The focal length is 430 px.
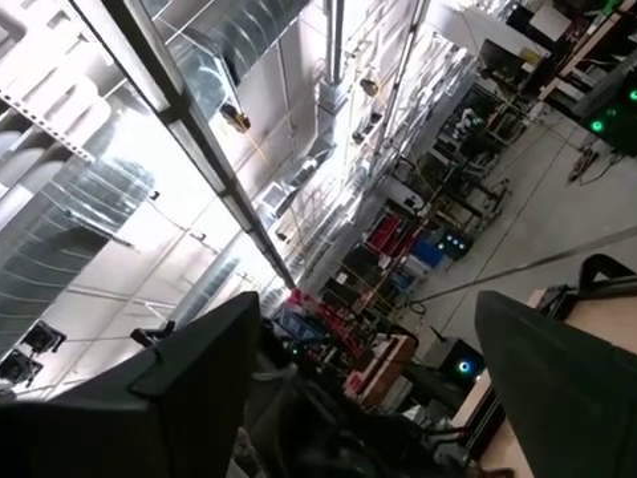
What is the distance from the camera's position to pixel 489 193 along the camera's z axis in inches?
220.60

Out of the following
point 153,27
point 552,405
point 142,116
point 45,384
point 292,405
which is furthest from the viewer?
point 45,384

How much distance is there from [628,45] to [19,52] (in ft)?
12.310

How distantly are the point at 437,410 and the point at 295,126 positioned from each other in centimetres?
346.2

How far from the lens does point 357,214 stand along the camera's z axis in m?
5.718

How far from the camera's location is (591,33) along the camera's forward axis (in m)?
2.926

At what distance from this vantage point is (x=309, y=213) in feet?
18.582

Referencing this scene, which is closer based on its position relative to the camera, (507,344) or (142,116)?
(507,344)

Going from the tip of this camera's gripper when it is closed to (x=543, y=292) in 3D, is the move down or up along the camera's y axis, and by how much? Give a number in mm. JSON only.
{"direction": "down", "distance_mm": 82}

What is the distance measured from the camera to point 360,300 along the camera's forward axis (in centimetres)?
557.7

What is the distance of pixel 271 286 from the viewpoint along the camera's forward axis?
18.971ft

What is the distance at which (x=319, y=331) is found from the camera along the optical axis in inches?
132.29

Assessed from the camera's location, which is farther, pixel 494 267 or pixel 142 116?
pixel 494 267

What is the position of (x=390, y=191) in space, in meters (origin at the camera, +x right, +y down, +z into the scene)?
(0.962, -0.625, 5.676)

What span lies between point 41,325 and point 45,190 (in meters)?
1.414

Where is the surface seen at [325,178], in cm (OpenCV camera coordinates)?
(10.1, -78.8, 562.2)

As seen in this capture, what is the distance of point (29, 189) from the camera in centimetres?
214.3

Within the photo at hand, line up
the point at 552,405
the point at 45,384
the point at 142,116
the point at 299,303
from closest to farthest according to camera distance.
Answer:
the point at 552,405
the point at 142,116
the point at 299,303
the point at 45,384

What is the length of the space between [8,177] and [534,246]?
13.169ft

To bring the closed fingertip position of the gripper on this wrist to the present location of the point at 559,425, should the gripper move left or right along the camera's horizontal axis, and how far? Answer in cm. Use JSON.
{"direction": "right", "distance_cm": 2.7}

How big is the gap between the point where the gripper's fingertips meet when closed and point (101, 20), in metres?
1.826

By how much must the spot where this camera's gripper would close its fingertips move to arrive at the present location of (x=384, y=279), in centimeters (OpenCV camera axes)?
(85.1, 51.0, 552.1)

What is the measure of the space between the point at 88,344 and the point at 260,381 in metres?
4.140

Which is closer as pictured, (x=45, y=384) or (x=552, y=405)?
(x=552, y=405)

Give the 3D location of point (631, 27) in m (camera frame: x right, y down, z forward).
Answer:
(2.170, -1.469, 2.876)

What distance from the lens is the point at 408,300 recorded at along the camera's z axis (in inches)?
222.65

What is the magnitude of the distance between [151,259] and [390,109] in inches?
130.63
